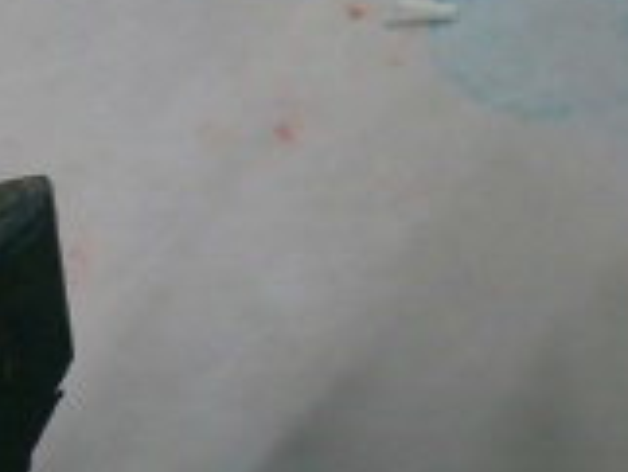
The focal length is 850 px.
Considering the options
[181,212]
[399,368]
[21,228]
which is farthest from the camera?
[181,212]

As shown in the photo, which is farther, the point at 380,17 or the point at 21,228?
the point at 380,17

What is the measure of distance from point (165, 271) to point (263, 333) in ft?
0.07

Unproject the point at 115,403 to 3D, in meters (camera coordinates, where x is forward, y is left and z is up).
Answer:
(0.130, 0.031, -0.026)

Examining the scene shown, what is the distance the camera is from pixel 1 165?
0.16 metres

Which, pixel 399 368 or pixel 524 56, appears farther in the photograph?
pixel 524 56

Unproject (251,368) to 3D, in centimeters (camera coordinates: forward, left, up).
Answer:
(12.8, 0.9, -2.0)

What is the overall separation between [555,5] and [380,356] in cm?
7.3

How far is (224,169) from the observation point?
5.88 inches

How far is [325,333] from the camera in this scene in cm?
12.8

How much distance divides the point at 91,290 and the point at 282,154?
0.04m

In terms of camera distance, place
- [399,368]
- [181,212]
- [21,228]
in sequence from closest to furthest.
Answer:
[21,228] < [399,368] < [181,212]

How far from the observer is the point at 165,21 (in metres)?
0.17

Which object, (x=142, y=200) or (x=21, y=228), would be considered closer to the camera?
(x=21, y=228)

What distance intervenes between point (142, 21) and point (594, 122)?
9.1 centimetres

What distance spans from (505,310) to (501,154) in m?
0.03

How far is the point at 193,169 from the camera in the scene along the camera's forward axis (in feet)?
0.49

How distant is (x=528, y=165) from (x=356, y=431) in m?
0.05

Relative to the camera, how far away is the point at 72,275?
144 millimetres

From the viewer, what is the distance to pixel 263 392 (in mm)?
126

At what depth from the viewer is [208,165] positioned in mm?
150

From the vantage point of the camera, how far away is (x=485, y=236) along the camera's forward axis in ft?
0.43

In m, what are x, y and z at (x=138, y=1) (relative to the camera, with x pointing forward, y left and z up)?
(0.177, 0.036, 0.048)
